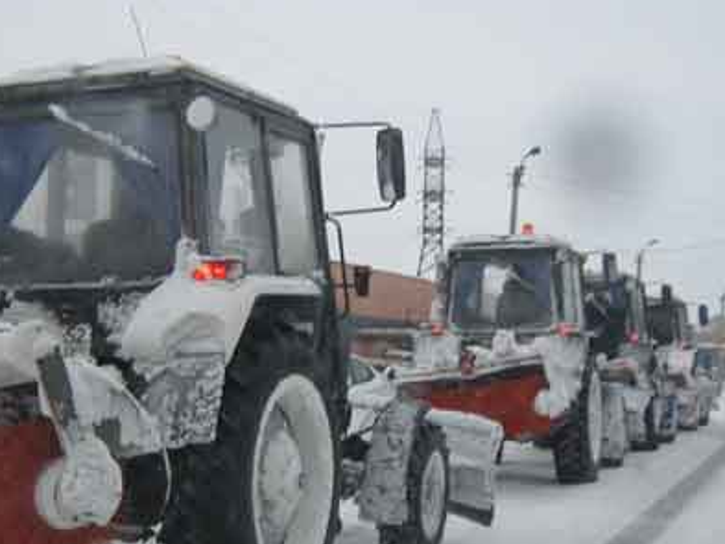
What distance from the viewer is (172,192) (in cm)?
542

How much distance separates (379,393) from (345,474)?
0.66 meters

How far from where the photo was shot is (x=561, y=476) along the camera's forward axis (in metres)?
12.8

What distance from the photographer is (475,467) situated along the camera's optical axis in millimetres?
8103

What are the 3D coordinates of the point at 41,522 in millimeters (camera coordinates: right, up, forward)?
(-1123, -877, 4356)

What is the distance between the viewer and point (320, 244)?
22.0ft

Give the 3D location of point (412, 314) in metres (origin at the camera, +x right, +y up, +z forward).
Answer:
(1.49, -1.27, 37.57)

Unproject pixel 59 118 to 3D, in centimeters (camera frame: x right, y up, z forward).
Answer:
(-137, 69, 556)

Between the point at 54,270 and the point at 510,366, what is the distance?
22.8ft

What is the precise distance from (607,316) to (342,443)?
10.0 m

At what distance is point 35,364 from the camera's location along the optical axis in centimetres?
421

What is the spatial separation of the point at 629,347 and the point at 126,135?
42.3 feet

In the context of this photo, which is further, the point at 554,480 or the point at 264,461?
the point at 554,480

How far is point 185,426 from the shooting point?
471 cm

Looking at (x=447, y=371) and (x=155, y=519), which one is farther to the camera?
(x=447, y=371)

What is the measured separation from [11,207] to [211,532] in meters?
1.89

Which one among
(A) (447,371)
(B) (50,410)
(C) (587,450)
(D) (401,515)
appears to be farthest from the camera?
(C) (587,450)

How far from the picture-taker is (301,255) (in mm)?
6477

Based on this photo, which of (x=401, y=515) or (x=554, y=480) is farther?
(x=554, y=480)

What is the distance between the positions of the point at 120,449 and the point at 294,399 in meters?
1.29

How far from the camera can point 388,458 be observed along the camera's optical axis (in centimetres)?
708

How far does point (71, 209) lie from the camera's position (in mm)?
5648

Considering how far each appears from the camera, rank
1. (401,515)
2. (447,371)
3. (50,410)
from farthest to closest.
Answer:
1. (447,371)
2. (401,515)
3. (50,410)
